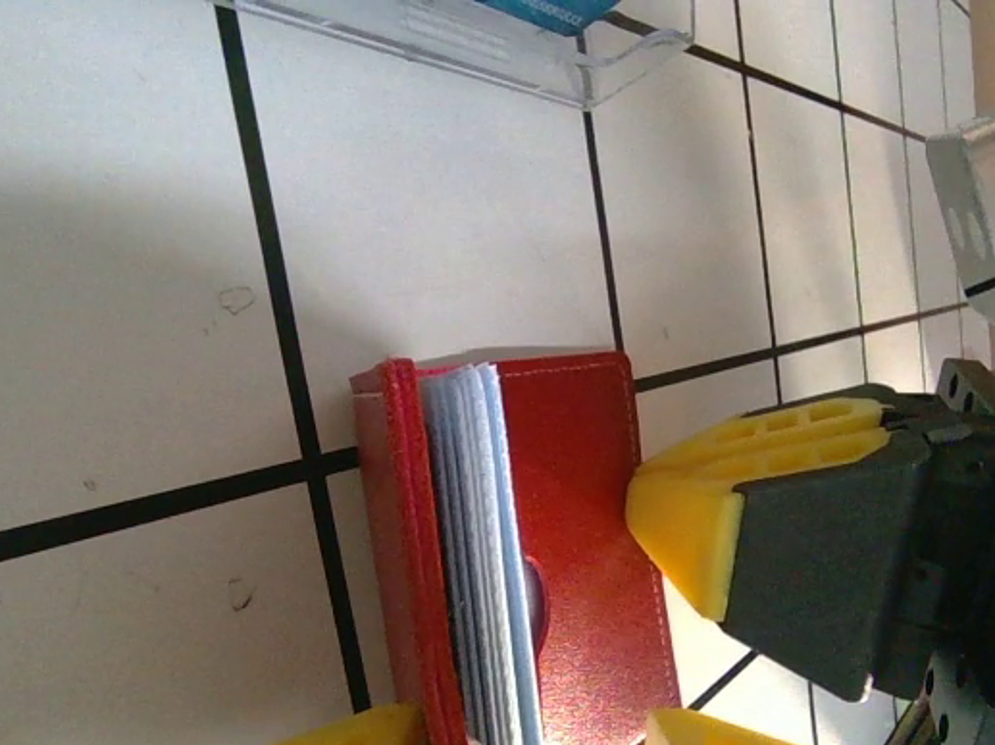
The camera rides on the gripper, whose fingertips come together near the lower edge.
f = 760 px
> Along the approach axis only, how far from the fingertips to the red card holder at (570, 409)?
about 9.5 centimeters
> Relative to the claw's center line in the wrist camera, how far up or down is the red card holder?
0.6 centimeters up
